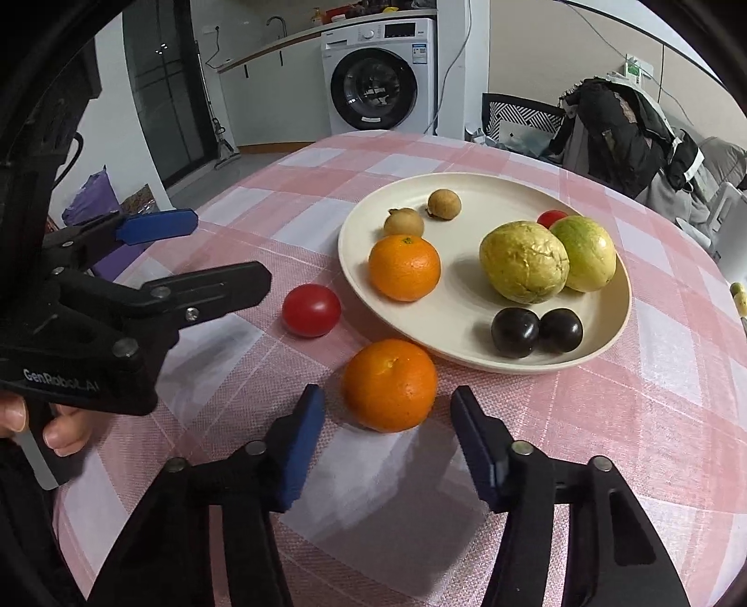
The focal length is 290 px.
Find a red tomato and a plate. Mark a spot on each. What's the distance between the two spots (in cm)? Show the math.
Red tomato: pixel (312, 310), depth ≈ 14.3 cm
Plate: pixel (452, 319), depth ≈ 15.7 cm
Difference across the image ≈ 7.5 cm
Depth difference = 15.7 - 14.3 = 1.4 cm
Total distance = √(difference across the image² + depth difference²) = √(7.5² + 1.4²) = 7.6 cm
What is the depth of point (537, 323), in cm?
12.8
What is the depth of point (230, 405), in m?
0.13
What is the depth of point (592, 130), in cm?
60.3
